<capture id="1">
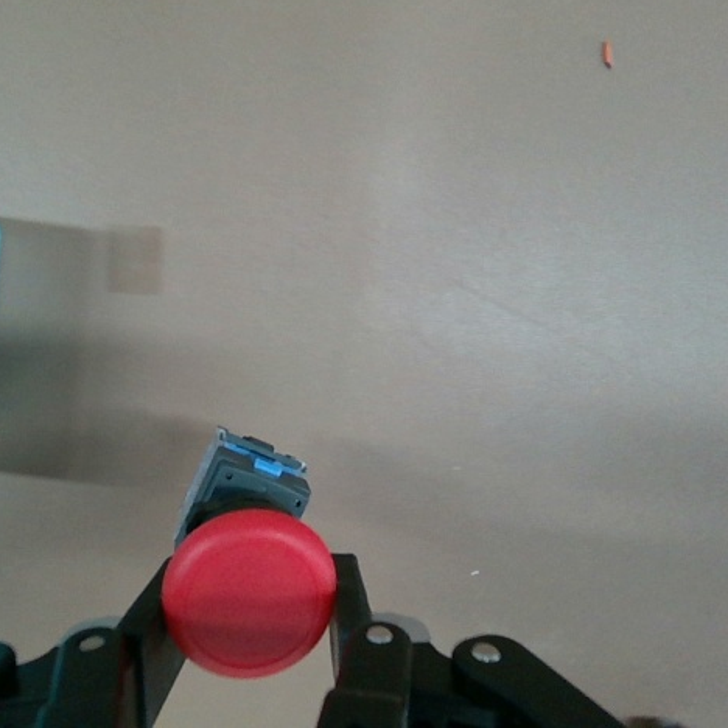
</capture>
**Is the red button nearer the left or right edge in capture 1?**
left

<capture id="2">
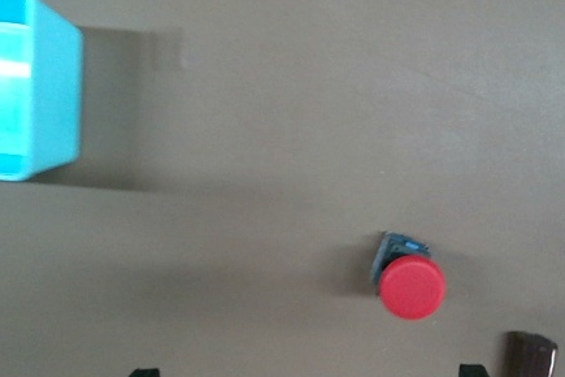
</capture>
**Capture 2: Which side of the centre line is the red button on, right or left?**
right

